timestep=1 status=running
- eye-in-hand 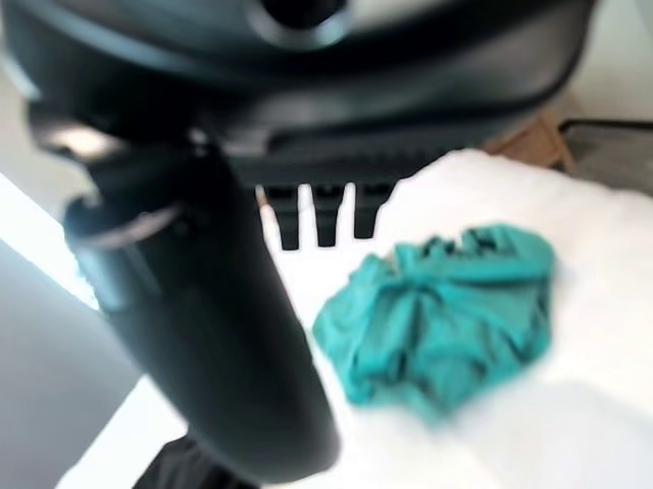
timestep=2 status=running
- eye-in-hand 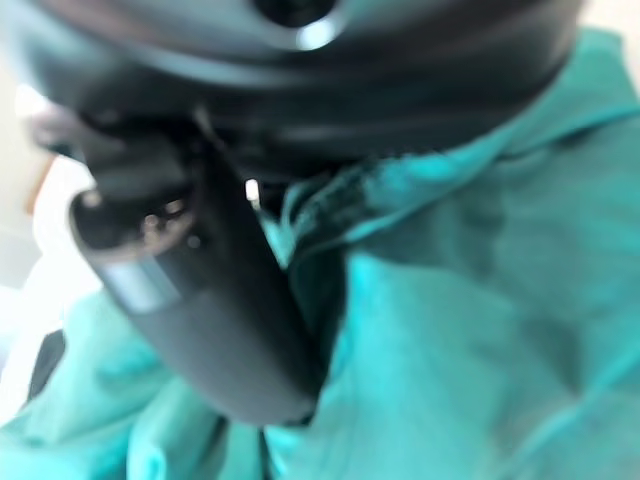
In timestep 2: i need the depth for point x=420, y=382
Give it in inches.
3.0 in.

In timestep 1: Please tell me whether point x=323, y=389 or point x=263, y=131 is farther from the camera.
Point x=323, y=389 is farther.

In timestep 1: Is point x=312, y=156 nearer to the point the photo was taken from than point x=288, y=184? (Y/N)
Y

